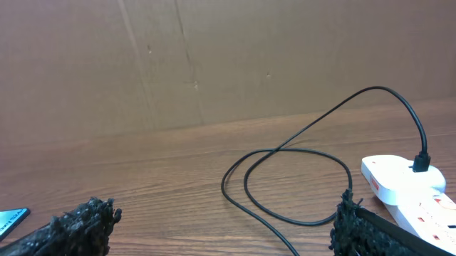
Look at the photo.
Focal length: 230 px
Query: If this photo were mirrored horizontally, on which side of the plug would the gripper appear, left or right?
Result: right
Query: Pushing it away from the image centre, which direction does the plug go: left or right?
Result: right
